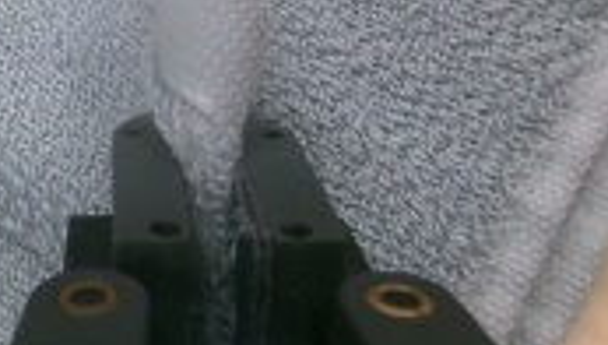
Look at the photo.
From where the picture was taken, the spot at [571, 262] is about 3.8 inches away.
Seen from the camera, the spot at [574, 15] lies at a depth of 4.2 inches.
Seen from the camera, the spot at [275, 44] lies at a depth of 4.5 inches.
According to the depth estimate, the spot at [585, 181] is 3.9 inches from the camera.
